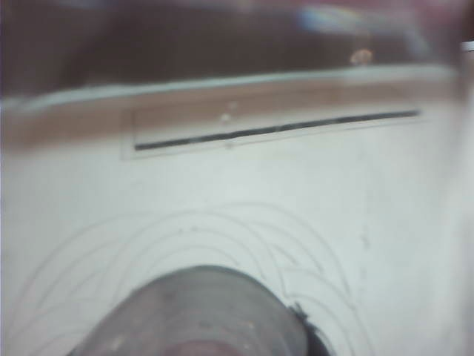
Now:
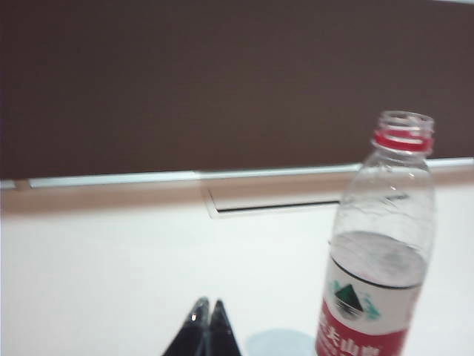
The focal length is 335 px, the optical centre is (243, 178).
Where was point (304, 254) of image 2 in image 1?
[256, 222]
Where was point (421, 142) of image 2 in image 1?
out of view
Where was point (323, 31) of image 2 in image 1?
out of view
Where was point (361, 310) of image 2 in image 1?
out of view
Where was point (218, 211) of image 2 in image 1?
[136, 147]
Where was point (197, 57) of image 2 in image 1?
out of view
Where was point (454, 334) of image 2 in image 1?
out of view
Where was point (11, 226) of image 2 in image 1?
out of view
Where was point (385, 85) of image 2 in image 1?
out of view
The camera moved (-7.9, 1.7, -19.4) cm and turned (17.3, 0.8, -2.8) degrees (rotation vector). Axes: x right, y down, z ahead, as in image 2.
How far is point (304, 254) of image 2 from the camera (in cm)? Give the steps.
In image 1: (256, 222)
Lens distortion: small
With the camera's turn undone = (256, 222) rotated by (-17.3, -0.8, 2.8) degrees = (247, 333)
Disparity in y = 333 − 254 = 79 px
Pixels from centre = 333 − 178 = 155 px
Depth = (focal length × move down − pixels from centre × move ahead) / disparity = (335 × 1.7 − 155 × (-19.4)) / 79 = (569.5 − (-3007)) / 79 = 3576.5 / 79 = 45.3 cm
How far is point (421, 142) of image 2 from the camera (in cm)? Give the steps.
In image 1: out of view, so can't triangulate
Depth ≈ 19.1 cm
